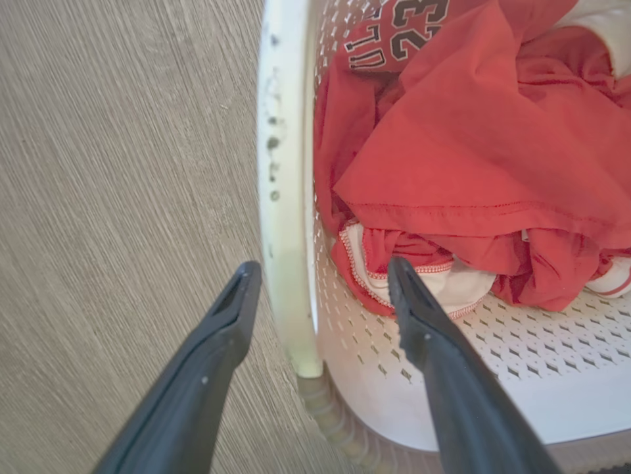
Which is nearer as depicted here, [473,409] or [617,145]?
[473,409]

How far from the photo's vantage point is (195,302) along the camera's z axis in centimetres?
25.5

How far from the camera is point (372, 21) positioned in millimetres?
157

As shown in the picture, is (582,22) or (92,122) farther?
(92,122)

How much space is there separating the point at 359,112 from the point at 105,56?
172 millimetres

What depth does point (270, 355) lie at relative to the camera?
270 mm

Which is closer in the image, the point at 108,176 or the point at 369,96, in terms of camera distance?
the point at 369,96

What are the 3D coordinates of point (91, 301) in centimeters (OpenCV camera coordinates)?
(-16.8, 4.8, 24.8)

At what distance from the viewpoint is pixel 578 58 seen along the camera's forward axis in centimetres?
17.5

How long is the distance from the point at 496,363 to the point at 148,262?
0.785 feet

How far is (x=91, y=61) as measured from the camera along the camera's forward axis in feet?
0.681

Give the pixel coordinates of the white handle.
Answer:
(283, 164)

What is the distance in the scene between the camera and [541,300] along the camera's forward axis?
20.0 centimetres

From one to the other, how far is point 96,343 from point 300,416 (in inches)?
6.99

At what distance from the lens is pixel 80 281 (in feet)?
0.799

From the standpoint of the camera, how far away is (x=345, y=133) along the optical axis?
18.0 centimetres

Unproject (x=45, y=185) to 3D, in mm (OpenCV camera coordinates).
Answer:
(-185, -35, 224)

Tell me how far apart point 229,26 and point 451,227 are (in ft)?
0.636
